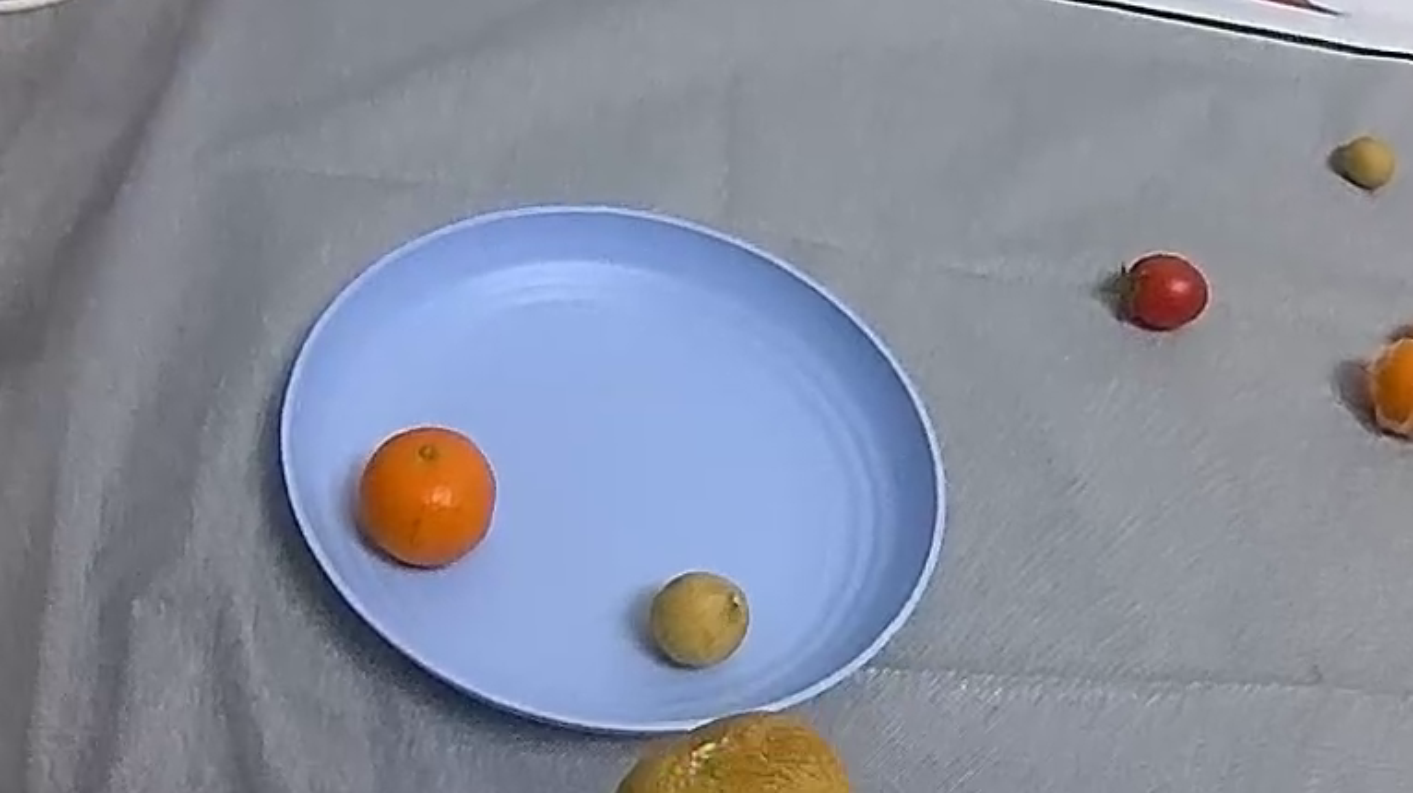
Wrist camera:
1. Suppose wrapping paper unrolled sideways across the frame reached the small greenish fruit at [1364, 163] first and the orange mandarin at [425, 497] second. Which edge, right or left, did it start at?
right
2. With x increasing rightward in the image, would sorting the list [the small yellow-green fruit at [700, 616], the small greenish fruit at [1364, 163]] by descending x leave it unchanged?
no
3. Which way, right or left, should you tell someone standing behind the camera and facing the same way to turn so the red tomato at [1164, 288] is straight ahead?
right
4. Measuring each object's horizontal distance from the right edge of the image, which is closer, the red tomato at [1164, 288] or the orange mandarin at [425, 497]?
the red tomato
